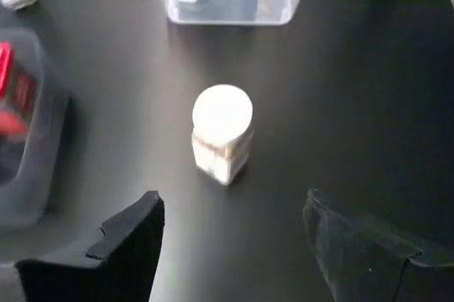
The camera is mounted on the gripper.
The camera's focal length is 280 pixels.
- Please estimate how far the white cap at (223, 107) lies ahead of the gripper tips along its pointing axis. (Unit: metres) Tell me briefly.
- About 0.117 m, forward only.
- Does the direction the gripper faces take it within 0.03 m of the white cap at (223, 107)? Reply YES or NO.
- YES
